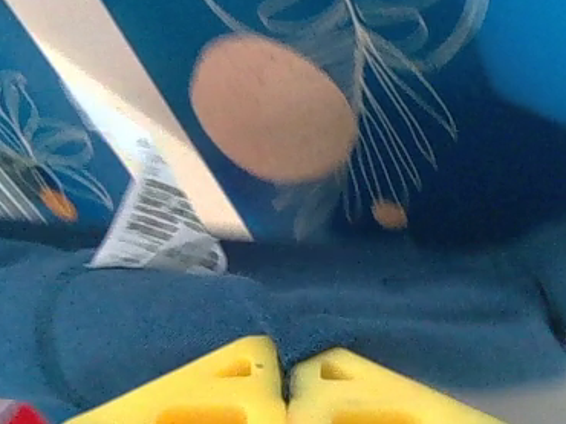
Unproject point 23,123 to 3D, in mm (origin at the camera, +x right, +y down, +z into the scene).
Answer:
(-328, -112, 751)

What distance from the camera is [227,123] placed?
1.984ft

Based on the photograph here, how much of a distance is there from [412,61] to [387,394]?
16.87 inches

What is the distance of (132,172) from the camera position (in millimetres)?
733

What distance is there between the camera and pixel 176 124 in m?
0.637

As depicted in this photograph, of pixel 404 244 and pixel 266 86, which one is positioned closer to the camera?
pixel 266 86

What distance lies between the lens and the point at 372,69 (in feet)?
1.607

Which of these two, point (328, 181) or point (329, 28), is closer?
point (329, 28)

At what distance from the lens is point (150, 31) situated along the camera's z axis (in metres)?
0.553

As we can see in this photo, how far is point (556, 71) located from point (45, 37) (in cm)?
49.5

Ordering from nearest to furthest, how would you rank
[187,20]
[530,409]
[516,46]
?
[516,46] → [187,20] → [530,409]

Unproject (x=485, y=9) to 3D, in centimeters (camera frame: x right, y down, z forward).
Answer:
(14.4, -14.4, 41.6)

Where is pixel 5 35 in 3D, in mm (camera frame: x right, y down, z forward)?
(-305, -193, 641)

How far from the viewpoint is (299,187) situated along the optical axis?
2.079 feet

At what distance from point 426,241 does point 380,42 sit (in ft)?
0.761

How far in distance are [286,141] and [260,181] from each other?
7.4 centimetres

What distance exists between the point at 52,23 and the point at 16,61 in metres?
0.100

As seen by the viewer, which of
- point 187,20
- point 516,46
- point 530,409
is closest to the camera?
point 516,46

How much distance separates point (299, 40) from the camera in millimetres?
496

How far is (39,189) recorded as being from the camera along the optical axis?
2.810ft

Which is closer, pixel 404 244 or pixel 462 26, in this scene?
pixel 462 26

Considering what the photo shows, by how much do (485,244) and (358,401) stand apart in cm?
54.6

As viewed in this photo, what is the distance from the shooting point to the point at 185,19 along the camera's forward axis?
1.726ft
